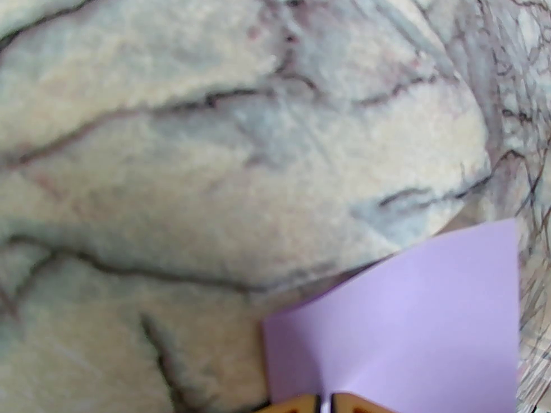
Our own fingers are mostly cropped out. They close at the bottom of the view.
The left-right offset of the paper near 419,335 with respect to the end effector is 37 millimeters right.
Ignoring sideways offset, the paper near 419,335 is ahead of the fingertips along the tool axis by 22 millimeters.
